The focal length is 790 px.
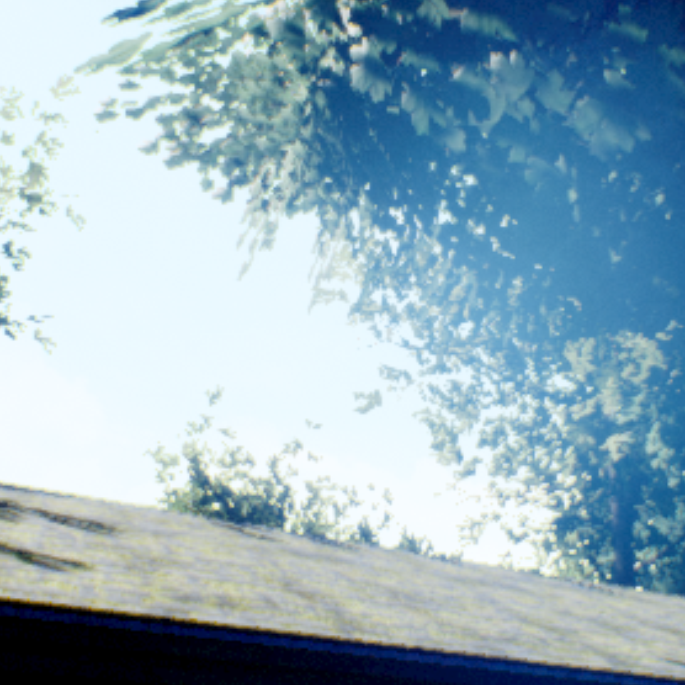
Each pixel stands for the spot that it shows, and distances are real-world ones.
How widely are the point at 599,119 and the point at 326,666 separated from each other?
5888 millimetres

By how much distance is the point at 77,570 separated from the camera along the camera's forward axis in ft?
23.8

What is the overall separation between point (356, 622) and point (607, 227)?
18.6ft

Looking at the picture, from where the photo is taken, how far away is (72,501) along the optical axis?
11.8 m

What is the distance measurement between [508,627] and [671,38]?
20.5 ft

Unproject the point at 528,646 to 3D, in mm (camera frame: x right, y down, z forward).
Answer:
(1893, 3049, 7878)

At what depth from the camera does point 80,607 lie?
6075 millimetres

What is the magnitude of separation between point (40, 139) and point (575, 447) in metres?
20.3

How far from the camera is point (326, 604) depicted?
313 inches

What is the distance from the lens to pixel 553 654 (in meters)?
7.75

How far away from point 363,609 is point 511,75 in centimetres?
548

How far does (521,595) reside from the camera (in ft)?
38.0

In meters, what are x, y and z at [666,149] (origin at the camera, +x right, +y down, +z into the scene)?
(3.82, -2.26, 8.94)

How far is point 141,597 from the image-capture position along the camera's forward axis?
6717mm

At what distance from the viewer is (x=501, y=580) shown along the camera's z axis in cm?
1288

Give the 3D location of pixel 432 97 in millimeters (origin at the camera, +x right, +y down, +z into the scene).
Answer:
(950, -2520, 7995)

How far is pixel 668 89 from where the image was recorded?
6.56 meters
